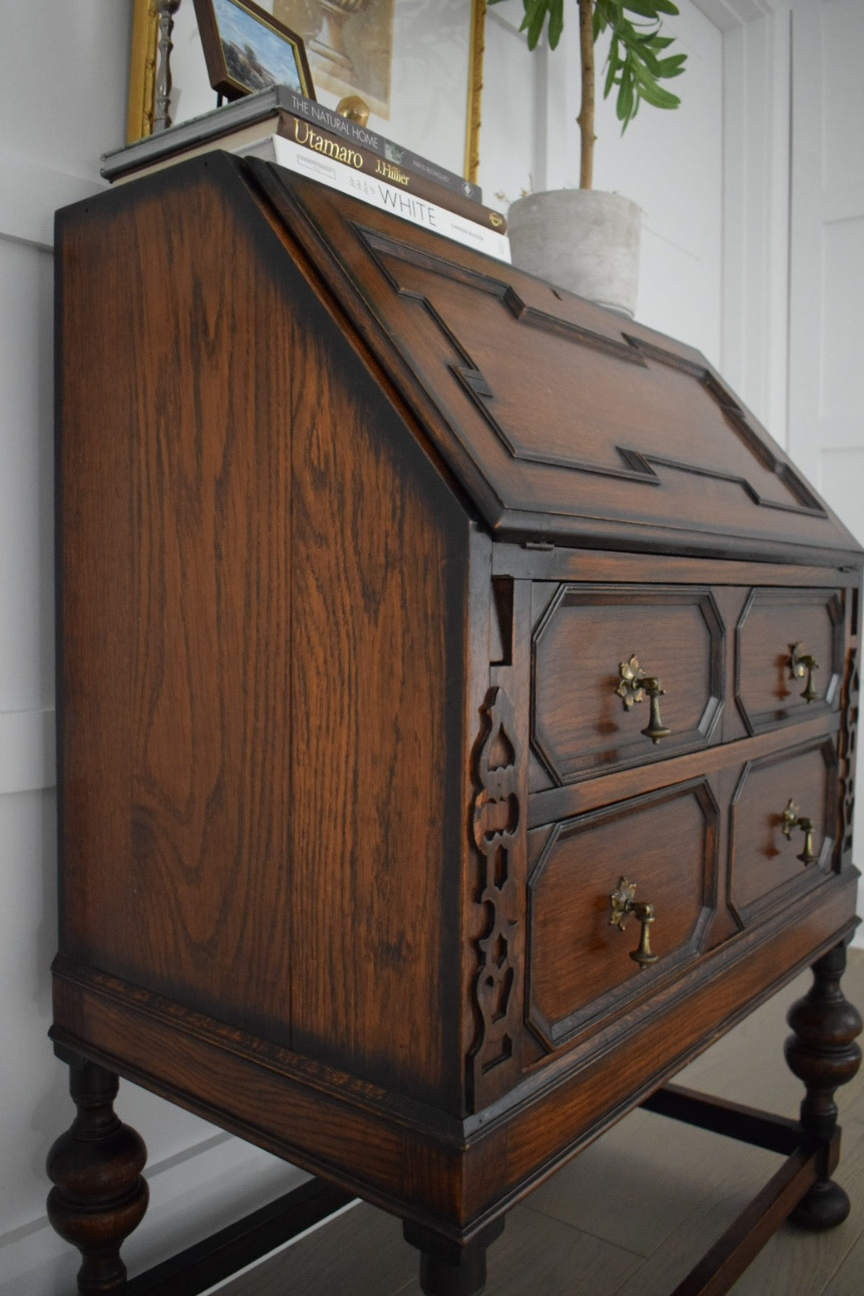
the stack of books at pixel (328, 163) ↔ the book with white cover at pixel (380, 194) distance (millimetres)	60
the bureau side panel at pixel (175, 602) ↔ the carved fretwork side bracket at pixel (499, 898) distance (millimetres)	332
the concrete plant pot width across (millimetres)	141
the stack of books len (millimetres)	300
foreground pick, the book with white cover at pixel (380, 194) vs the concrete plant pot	book with white cover
